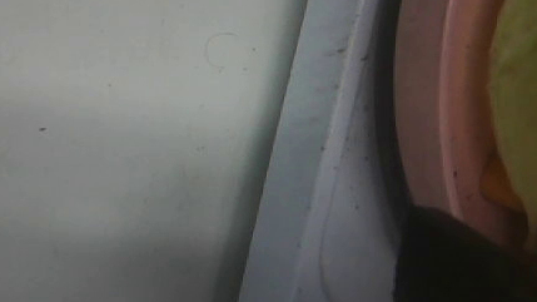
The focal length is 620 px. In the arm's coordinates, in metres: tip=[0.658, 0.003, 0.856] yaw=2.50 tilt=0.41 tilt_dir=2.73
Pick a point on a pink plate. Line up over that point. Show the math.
Pink plate: at (437, 148)
Spot straight below the gripper: (63, 107)
Gap right in the image ≈ 0.090 m
Gap up in the image ≈ 0.000 m
Image right, in the arm's axes = (cos(yaw), sin(yaw)) = (cos(2.50), sin(2.50)) = (-0.801, 0.598)
Image up, in the arm's axes = (-sin(yaw), cos(yaw)) = (-0.598, -0.801)
Move = gap right × image right + gap up × image up = 0.090 × (-0.801, 0.598) + 0.000 × (-0.598, -0.801) = (-0.072, 0.054) m
New position = tip + move = (0.658, 0.003) + (-0.072, 0.054) = (0.586, 0.057) m
Length of the move = √((-0.072)² + 0.054²) = 0.090 m
Lined up before the move (within 0.02 m)? 0.090 ≥ 0.02, so no
